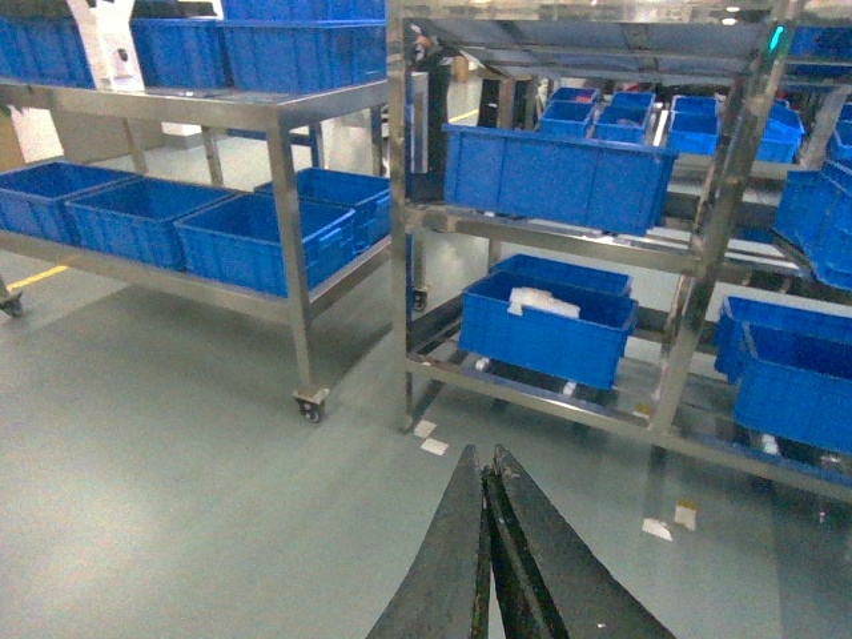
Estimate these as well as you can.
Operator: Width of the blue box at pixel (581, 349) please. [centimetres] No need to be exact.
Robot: roughly 41 centimetres
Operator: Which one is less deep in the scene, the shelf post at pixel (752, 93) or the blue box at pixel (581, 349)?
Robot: the shelf post
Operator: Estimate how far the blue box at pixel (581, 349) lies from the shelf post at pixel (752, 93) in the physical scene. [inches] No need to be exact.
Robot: roughly 25 inches
